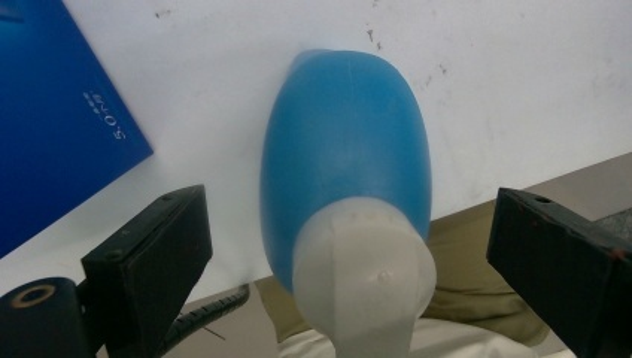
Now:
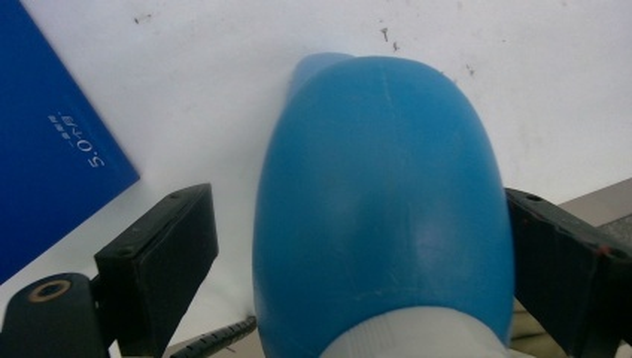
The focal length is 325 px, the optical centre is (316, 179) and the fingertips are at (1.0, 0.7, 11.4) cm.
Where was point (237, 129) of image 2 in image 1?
[241, 113]
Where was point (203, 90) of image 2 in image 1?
[212, 77]
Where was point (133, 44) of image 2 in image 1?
[153, 35]
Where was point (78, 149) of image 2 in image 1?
[105, 123]
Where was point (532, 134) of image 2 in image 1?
[496, 128]
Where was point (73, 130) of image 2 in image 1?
[102, 107]
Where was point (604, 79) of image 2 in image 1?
[557, 82]
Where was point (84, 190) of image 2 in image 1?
[109, 157]
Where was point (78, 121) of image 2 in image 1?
[105, 99]
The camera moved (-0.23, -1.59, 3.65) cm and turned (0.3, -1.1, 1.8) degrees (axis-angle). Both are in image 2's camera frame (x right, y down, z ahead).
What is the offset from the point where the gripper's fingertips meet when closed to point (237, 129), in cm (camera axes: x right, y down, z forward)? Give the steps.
Match in image 1: (241, 113)
Lens distortion: small
Without the rotation = (241, 113) rotated by (-0.3, 1.1, -1.8) degrees = (246, 117)
Shift in y = 117 - 129 = -12 px
Pixels from centre = 117 - 179 = -62 px
Depth = (focal length * move down - pixels from centre * move ahead) / shift = (325 * (-1.59) - (-62) * 3.65) / (-12) = (-516.75 - (-226.3)) / (-12) = -290.45 / (-12) = 24.2 cm
Right of the camera = (x - centre x) * depth / focal length = (237 - 316) * 24.2 / 325 = -5.9 cm
Down from the camera = (y - centre y) * depth / focal length = (129 - 179) * 24.2 / 325 = -3.7 cm
Offset = (right, down, depth) - fingertips = (-5.9, -3.7, 24.2) - (1.0, 0.7, 11.4) = (-6.9, -4.4, 12.8) cm
Between the fingers? no
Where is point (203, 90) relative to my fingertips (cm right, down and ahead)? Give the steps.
Match in image 1: (212, 77)
Lens distortion: small
Without the rotation = (212, 77) rotated by (-0.3, 1.1, -1.8) degrees = (216, 83)
Shift in x = 216 - 203 = 13 px
Pixels from centre = 216 - 316 = -100 px
Depth = (focal length * move right - pixels from centre * move ahead) / shift = (325 * (-0.23) - (-100) * 3.65) / 13 = (-74.75 - (-365)) / 13 = 290.25 / 13 = 22.3 cm
Right of the camera = (x - centre x) * depth / focal length = (203 - 316) * 22.3 / 325 = -7.8 cm
Down from the camera = (y - centre y) * depth / focal length = (90 - 179) * 22.3 / 325 = -6.1 cm
Offset = (right, down, depth) - fingertips = (-7.8, -6.1, 22.3) - (1.0, 0.7, 11.4) = (-8.8, -6.8, 10.9) cm
Between the fingers? no
